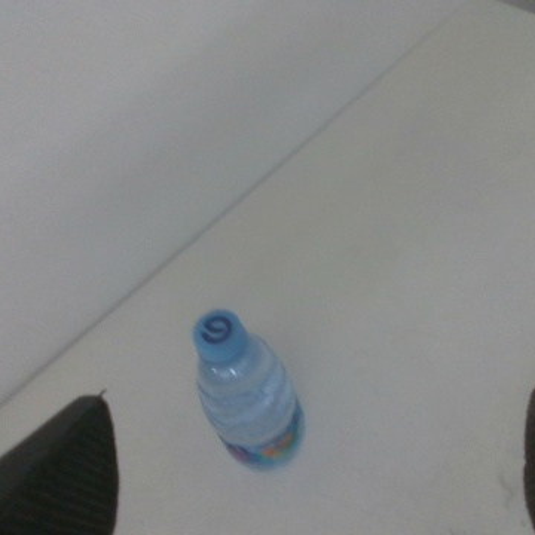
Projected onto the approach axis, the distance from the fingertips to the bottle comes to 28 cm.
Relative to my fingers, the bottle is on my left.
